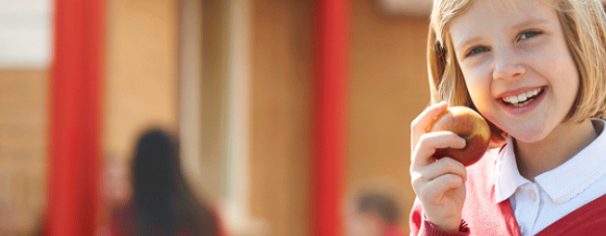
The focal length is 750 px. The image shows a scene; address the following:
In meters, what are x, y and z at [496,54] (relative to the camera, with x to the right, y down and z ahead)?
(0.31, -0.10, 1.18)

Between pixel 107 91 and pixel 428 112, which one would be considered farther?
pixel 107 91

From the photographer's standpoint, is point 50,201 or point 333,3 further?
point 333,3

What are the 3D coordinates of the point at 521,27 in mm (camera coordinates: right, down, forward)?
(344, -143, 1161)

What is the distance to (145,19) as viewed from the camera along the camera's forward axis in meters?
3.75

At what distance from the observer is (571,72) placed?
1186 mm

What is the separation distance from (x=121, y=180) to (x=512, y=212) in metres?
2.38

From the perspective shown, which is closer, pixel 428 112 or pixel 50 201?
pixel 428 112

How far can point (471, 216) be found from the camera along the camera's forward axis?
1279 mm

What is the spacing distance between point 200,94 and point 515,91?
130 inches

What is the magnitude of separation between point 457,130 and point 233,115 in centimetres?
362

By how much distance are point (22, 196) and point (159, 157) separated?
702 mm

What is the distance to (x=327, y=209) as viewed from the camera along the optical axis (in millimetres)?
4836

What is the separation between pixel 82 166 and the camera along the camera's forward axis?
2.98 m

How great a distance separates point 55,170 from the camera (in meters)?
2.94

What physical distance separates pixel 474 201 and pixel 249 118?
3.63 m

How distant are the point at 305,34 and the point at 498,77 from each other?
3854 mm

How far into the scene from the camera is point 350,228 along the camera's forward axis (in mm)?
5039

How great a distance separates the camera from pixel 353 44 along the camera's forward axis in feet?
18.0

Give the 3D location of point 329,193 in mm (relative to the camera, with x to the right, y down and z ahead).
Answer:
(171, 490, 4822)

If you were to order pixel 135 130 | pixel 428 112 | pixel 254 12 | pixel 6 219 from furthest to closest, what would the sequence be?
pixel 254 12 → pixel 135 130 → pixel 6 219 → pixel 428 112

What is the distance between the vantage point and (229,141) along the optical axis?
15.8 feet

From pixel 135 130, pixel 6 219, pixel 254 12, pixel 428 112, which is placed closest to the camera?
pixel 428 112
